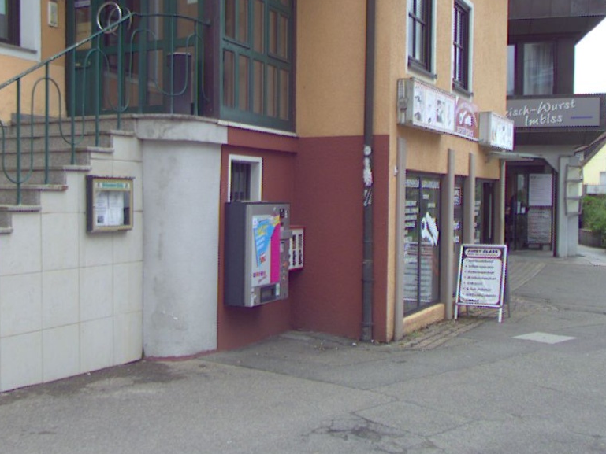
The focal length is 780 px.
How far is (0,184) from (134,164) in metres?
1.34

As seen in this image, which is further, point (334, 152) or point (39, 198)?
point (334, 152)

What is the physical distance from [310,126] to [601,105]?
41.0 ft

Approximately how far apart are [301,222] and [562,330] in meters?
3.71

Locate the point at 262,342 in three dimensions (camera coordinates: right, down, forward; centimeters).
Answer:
(-45, 121, 850)

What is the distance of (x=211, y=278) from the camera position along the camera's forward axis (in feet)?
25.4

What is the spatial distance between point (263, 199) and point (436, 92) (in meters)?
3.00

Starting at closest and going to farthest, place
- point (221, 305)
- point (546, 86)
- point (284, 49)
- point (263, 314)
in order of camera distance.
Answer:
point (221, 305)
point (263, 314)
point (284, 49)
point (546, 86)

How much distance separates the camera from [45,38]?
8.10m

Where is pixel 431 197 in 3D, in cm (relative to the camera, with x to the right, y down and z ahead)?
(175, -40, 1131)

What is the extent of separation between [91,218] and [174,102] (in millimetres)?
1408

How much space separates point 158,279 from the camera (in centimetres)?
723

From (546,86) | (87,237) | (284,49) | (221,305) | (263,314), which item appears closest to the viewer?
(87,237)

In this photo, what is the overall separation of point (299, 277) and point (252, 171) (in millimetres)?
1519

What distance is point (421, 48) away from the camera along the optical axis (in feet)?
34.8

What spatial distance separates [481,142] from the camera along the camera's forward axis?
42.4ft

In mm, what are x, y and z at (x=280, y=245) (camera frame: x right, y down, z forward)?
(-249, 191, 8465)

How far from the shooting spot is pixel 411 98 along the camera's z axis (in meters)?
9.14

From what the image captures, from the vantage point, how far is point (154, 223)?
7242 millimetres

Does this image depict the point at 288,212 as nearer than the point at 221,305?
No

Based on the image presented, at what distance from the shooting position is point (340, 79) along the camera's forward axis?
926cm

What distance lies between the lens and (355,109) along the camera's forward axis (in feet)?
30.1
